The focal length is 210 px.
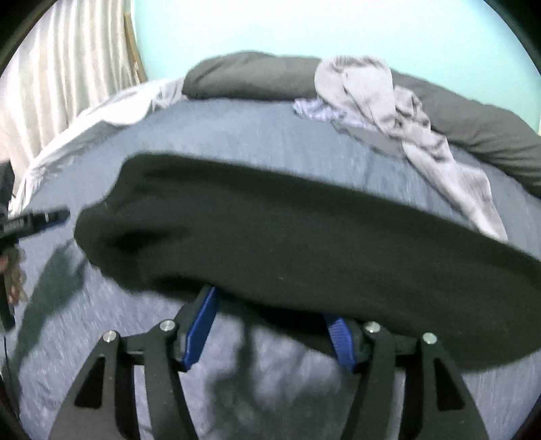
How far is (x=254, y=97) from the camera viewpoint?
658 millimetres

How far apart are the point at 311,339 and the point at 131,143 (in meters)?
0.727

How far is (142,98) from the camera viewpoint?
802mm

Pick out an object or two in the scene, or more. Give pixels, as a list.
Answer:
- curtain (51, 85)

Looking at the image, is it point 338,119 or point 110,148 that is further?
point 110,148

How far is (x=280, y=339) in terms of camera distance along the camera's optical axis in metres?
0.148

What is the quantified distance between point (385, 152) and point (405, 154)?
48 mm

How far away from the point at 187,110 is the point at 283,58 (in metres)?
0.452

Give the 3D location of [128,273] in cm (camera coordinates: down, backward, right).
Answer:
(4.2, -16.9, -13.9)

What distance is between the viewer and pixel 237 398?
0.380ft

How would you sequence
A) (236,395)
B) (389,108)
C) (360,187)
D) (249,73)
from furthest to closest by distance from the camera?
(249,73)
(389,108)
(360,187)
(236,395)

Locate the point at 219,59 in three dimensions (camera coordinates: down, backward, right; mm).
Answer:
(-791, -693, -230)

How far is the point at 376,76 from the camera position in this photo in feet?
1.477

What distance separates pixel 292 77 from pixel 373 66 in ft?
0.944

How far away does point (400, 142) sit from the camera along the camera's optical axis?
1.258ft

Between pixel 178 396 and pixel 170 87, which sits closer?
pixel 178 396

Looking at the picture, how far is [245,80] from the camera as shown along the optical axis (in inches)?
24.88

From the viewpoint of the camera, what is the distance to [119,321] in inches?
6.19
